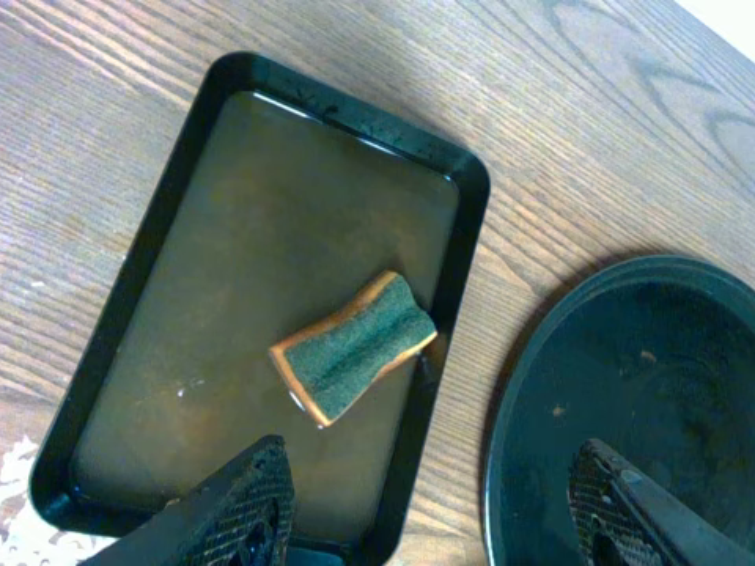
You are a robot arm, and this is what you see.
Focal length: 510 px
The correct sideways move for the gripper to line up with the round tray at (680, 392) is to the right.
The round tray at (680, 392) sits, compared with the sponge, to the right in the photo.
